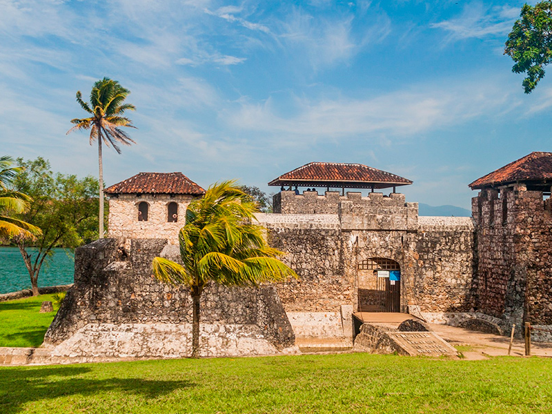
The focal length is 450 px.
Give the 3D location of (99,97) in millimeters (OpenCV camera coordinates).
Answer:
(-10872, -6743, 28574)

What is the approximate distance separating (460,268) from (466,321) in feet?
6.83

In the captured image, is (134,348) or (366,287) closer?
(134,348)

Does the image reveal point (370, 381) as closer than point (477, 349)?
Yes

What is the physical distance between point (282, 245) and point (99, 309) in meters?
6.71

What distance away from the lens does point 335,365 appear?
34.2 feet

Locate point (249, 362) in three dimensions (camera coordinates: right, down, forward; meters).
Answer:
(-0.66, 3.93, 11.48)

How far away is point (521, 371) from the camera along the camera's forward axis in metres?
9.27

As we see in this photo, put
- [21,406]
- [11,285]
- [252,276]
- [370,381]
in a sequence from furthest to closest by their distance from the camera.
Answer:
[11,285]
[252,276]
[370,381]
[21,406]

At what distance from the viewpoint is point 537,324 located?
14.6m

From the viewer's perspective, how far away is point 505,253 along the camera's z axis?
15.7 m

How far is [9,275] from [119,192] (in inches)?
1741

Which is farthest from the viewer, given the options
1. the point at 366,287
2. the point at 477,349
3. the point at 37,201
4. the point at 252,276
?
the point at 37,201

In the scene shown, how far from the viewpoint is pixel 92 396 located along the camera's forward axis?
7.57m

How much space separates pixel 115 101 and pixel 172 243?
15617 mm

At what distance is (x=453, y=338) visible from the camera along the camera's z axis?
14.9 metres

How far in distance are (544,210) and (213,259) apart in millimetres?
11475

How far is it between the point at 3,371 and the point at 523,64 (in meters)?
18.1

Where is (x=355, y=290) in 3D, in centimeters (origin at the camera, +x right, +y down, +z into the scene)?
(310, 325, 1754)

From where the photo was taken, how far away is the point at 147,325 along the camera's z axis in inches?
590

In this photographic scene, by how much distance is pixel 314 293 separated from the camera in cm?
1736

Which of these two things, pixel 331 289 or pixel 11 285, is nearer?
pixel 331 289

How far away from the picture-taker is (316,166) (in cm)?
2823
